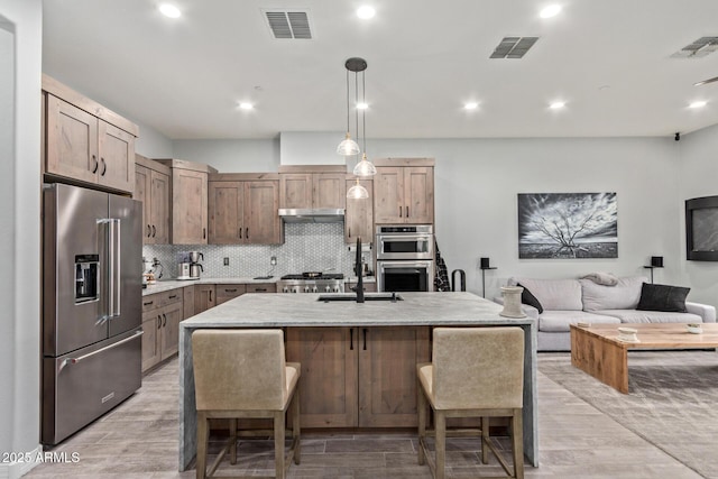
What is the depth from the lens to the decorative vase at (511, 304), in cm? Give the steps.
Opposite edges: (512, 286), (513, 318)
Real span across the line of sight ≈ 19.1 cm
Span in the image = sqrt((513 - 512)^2 + (318 - 286)^2) = 32 px
Focal length ≈ 370 px
Depth = focal length * real span / span in the image = 370 * 19.1 / 32 = 220.8 cm
